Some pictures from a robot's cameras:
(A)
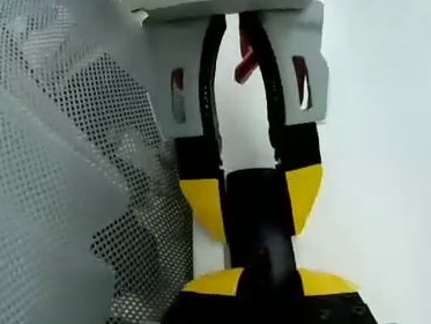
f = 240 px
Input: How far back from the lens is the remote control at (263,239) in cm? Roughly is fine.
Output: 14 centimetres
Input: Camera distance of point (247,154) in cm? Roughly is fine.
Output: 20 centimetres
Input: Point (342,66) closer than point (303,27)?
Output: no
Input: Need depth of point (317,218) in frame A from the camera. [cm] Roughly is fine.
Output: 15 centimetres
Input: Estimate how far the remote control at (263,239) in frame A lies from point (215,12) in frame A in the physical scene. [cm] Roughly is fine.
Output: 12 centimetres
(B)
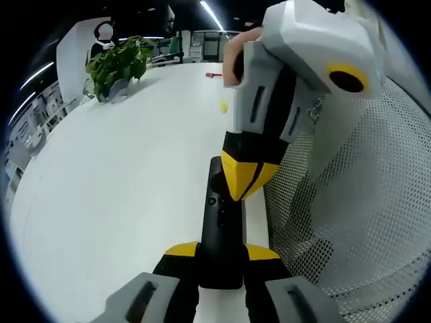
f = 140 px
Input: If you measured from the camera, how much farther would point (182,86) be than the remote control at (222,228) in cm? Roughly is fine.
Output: 30 centimetres
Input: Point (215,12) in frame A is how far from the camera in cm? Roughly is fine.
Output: 9 centimetres
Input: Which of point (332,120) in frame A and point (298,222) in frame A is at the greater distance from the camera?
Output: point (332,120) in frame A
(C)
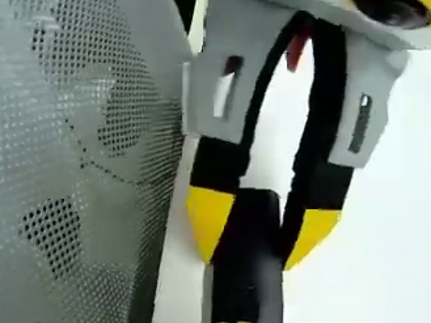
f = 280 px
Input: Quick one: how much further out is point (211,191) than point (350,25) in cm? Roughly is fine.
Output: 4 centimetres
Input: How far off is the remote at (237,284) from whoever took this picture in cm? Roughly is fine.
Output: 13 centimetres
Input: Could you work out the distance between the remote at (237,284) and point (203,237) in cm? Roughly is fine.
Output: 3 centimetres
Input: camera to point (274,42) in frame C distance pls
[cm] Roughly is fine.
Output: 10 centimetres
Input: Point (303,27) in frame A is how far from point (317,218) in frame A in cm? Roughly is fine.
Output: 12 centimetres
